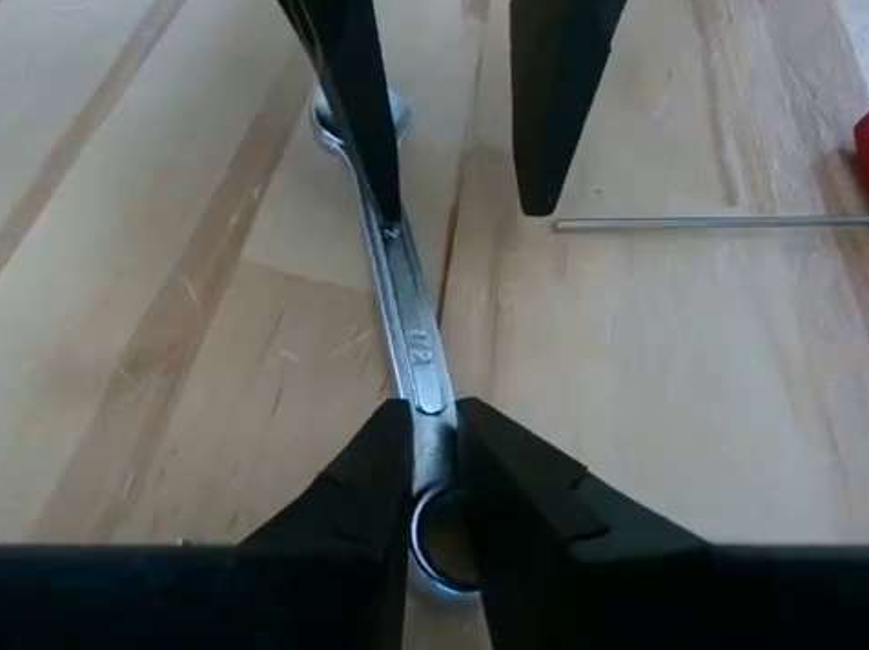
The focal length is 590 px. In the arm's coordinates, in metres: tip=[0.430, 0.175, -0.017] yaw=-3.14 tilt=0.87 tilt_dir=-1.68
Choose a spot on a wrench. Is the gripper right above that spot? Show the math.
Wrench: at (407, 323)
Going straight down, the gripper lands at: (437, 426)
Offset right in the picture ≈ -0.008 m
Offset up in the picture ≈ 0.014 m
Picture right, in the arm's axes = (cos(yaw), sin(yaw)) = (cos(-3.14), sin(-3.14)) = (-1.000, -0.002)
Picture up, in the arm's axes = (-sin(yaw), cos(yaw)) = (0.002, -1.000)
Move = offset right × picture right + offset up × picture up = -0.008 × (-1.000, -0.002) + 0.014 × (0.002, -1.000) = (0.008, -0.014) m
New position = tip + move = (0.430, 0.175) + (0.008, -0.014) = (0.438, 0.161) m
Length of the move = √(0.008² + (-0.014)²) = 0.016 m
Lined up (within 0.02 m)? 0.016 < 0.02, so yes
